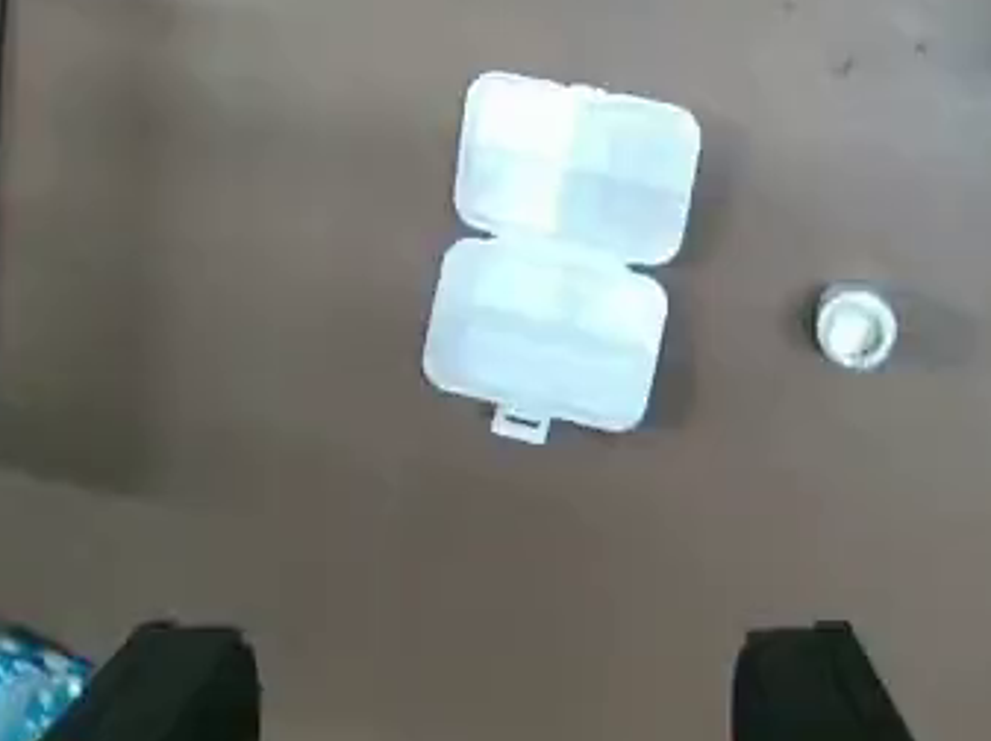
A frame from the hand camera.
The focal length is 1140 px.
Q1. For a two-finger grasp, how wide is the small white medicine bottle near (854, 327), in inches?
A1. 1.4 inches.

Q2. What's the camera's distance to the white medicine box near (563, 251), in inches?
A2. 21.1 inches.

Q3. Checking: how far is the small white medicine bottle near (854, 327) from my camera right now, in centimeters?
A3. 48.7 centimeters.

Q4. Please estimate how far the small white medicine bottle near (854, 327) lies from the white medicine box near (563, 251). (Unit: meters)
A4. 0.138 meters.

